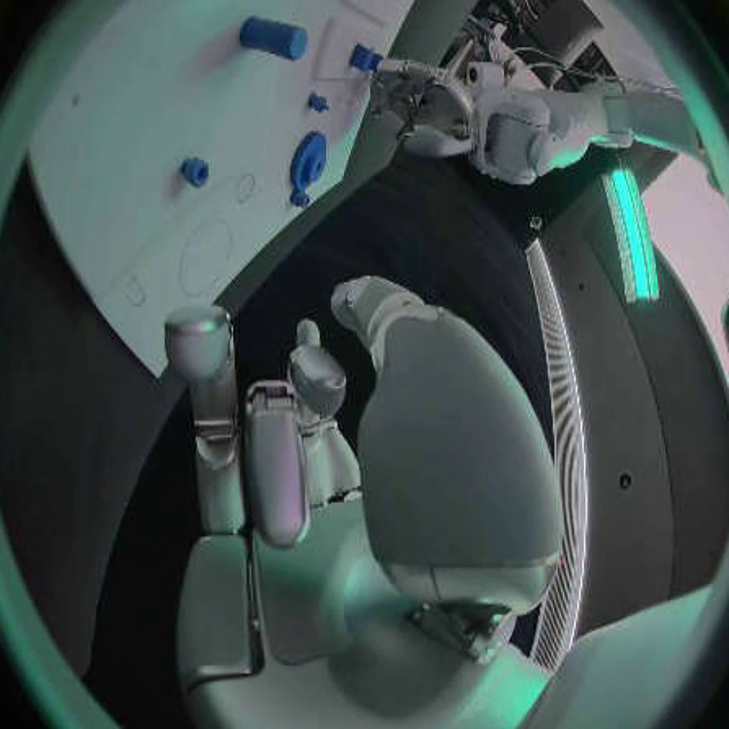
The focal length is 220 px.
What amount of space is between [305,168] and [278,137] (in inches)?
2.37

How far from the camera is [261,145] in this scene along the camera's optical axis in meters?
0.15

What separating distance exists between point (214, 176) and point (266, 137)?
60mm

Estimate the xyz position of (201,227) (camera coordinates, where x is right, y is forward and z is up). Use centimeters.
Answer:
(-13.3, 13.8, 9.1)

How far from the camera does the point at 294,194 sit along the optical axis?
0.802ft

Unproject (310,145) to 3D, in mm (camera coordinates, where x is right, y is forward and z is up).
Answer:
(-60, 196, 197)

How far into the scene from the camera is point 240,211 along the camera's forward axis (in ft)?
0.57

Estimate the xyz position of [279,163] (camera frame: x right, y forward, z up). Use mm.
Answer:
(-89, 186, 170)

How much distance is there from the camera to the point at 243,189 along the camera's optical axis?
0.16 meters

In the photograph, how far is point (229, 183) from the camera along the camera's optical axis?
140 millimetres

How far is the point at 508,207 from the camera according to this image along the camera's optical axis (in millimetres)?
1858

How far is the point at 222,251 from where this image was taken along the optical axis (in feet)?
0.60

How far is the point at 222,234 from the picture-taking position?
0.17 metres

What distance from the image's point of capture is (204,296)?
187mm
